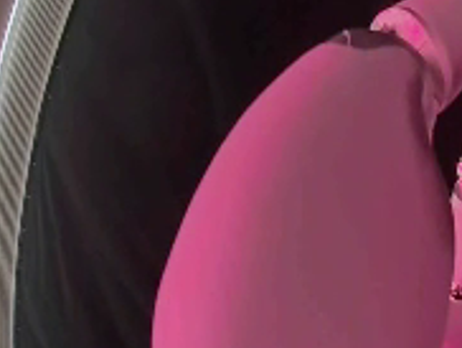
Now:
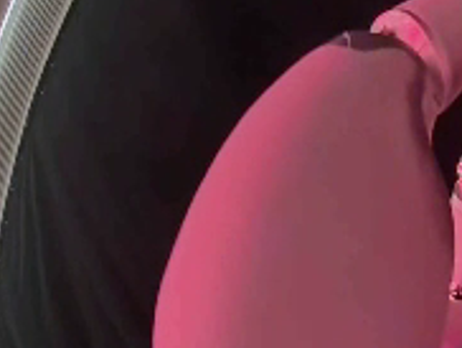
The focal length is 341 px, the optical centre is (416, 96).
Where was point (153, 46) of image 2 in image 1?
[158, 31]
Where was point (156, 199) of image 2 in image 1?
[172, 180]
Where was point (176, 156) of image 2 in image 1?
[189, 134]
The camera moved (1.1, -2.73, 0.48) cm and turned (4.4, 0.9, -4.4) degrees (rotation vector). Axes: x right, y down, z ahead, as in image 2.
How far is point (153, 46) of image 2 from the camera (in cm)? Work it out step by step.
In image 1: (158, 31)
Lens distortion: too large to triangulate
Depth ≈ 72.5 cm
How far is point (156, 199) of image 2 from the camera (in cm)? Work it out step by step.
In image 1: (172, 180)
Lens distortion: too large to triangulate
Depth ≈ 62.9 cm
